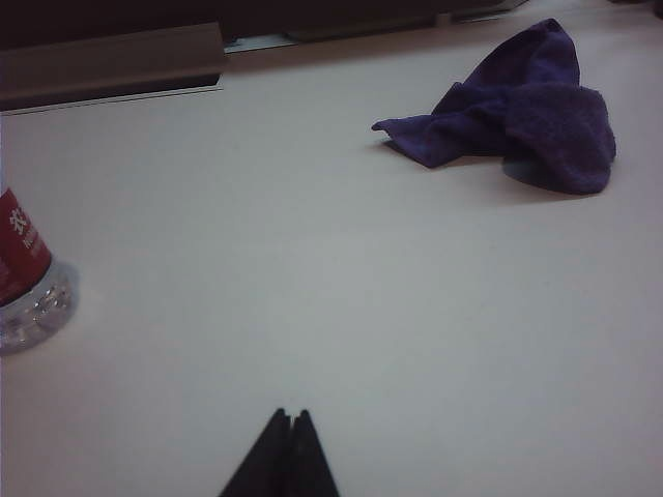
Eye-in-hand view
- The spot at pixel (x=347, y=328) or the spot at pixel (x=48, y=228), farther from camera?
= spot at pixel (x=48, y=228)
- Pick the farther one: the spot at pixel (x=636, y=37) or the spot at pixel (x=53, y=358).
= spot at pixel (x=636, y=37)
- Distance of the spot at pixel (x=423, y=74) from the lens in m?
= 0.560
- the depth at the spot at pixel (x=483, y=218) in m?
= 0.330
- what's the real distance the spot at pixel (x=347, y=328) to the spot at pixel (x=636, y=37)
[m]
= 0.565
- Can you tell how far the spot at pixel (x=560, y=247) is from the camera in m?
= 0.298
